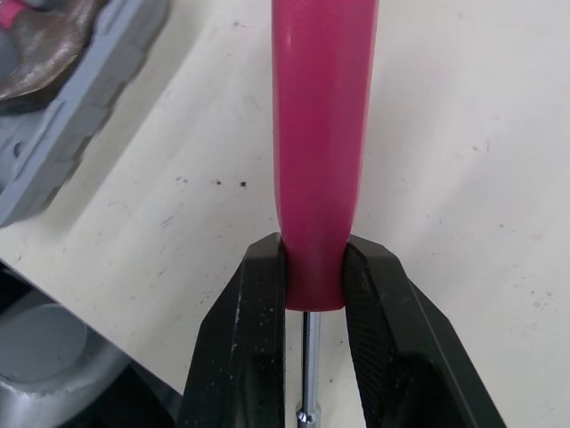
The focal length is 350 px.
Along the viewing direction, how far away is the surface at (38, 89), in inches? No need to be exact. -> around 5 inches
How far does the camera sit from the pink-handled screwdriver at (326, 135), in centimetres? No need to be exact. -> around 8 centimetres
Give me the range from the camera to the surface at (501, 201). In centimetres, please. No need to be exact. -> around 12 centimetres
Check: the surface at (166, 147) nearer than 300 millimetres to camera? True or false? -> true
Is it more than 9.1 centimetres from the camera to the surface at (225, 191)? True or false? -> true
